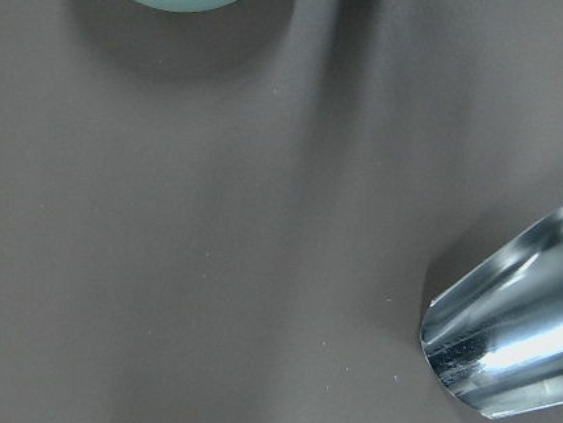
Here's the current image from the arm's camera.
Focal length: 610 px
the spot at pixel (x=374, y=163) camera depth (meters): 0.344
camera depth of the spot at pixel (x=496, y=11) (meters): 0.352
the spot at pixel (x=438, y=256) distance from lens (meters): 0.337
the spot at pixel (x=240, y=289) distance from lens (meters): 0.339
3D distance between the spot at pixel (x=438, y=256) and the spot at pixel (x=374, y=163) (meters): 0.063
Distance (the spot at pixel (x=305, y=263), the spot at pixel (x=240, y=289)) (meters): 0.039
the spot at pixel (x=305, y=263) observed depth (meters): 0.339
